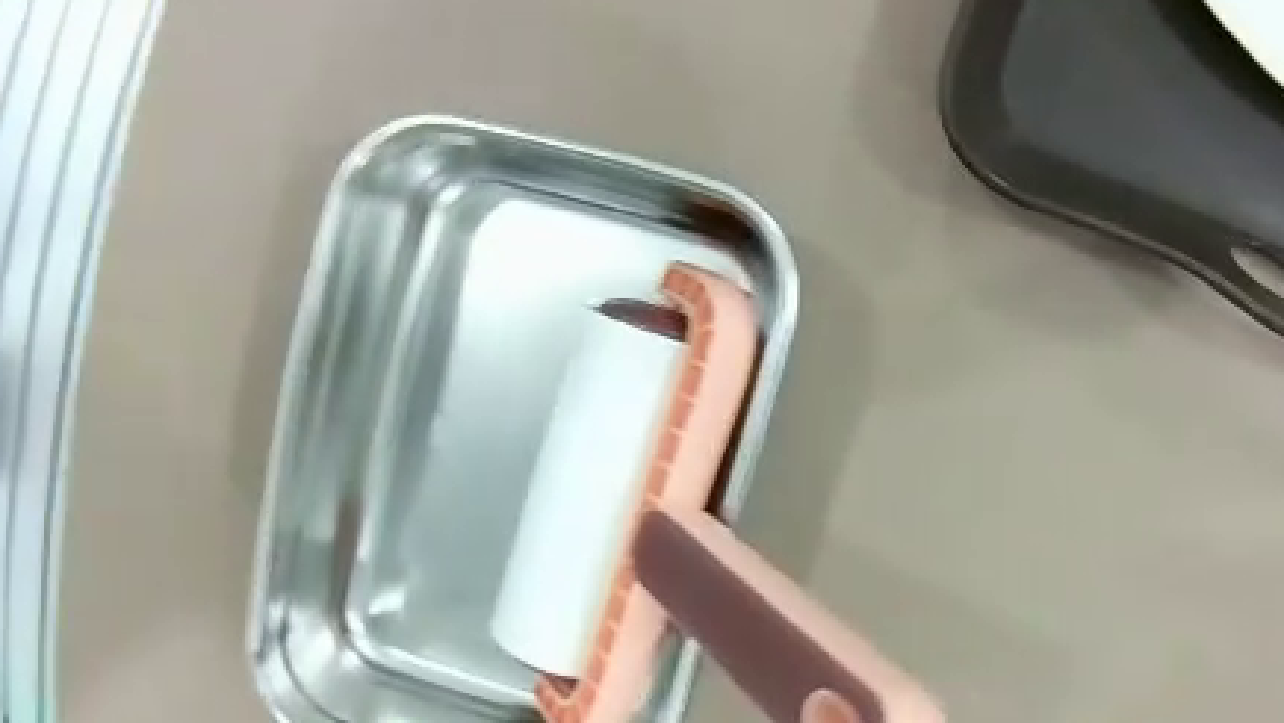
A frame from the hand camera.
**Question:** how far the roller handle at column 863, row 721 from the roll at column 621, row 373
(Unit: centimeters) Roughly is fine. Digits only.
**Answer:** 13

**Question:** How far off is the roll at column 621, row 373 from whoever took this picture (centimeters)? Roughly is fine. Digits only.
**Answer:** 28

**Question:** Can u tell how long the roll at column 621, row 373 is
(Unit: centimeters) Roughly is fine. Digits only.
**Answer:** 11

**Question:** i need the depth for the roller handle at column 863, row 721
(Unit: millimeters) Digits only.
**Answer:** 188

